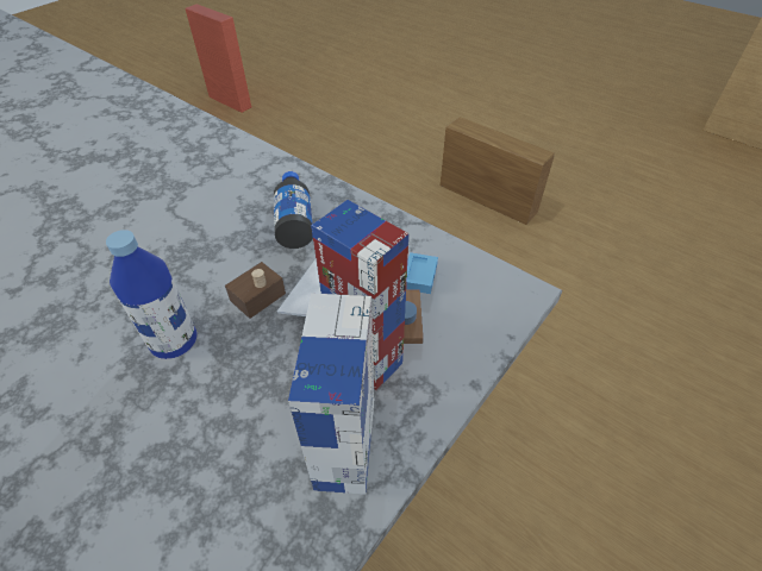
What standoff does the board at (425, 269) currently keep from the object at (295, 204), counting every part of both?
15.8 centimeters
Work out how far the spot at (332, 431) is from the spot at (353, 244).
17.7 centimeters
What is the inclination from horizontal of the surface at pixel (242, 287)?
0 deg
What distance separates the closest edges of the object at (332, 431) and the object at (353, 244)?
1.4 centimeters
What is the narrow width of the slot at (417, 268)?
2.3 centimeters
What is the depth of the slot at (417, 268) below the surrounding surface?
0.4 centimeters
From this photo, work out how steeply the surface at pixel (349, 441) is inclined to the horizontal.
90 deg
